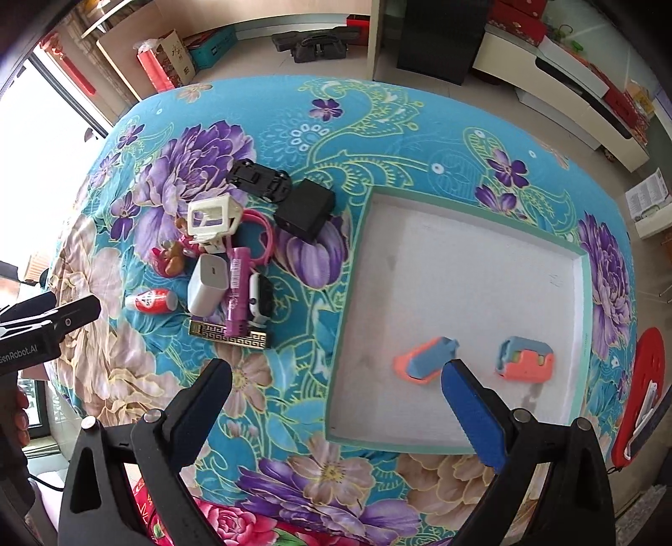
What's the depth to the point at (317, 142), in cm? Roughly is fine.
approx. 26 centimeters
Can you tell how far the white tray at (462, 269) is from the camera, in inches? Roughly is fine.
approx. 9 inches
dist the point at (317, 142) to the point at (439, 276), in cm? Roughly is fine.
approx. 20 centimeters
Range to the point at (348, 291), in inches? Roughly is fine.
approx. 8 inches
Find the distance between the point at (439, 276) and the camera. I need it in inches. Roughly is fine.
approx. 9 inches
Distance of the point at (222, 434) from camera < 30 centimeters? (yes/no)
yes
